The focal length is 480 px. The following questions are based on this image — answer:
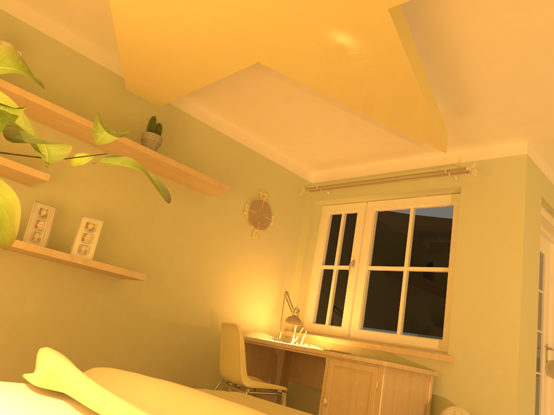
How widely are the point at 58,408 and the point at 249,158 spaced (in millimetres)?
2999

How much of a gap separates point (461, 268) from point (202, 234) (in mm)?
1959

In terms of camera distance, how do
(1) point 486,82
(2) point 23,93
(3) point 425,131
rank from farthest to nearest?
(3) point 425,131, (1) point 486,82, (2) point 23,93

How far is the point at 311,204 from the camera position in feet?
15.5

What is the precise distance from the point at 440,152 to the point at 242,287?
1.97 metres

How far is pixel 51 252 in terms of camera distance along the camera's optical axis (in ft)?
8.89

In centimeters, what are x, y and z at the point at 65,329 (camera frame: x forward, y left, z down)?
(303, 133, 76)

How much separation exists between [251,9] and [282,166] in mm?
2353

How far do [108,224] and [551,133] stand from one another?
3081mm

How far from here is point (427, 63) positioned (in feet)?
9.22

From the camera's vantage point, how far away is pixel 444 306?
3.64 meters

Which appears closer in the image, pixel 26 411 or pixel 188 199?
pixel 26 411

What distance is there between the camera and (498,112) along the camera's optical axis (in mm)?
3167

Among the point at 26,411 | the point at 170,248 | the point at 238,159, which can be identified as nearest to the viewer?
the point at 26,411

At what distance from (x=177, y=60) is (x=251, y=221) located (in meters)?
1.73

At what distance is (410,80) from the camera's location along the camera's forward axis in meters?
2.57

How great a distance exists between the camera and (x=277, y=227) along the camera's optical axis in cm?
443

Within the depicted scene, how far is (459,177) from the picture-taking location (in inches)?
147

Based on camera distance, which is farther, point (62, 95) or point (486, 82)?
point (62, 95)

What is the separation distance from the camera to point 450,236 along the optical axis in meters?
3.79

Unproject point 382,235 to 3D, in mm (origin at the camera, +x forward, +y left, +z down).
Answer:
(4233, -926, 243)

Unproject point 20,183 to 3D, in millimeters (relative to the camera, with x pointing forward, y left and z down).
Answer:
(2888, 1534, -147)

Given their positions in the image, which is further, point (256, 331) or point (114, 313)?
point (256, 331)
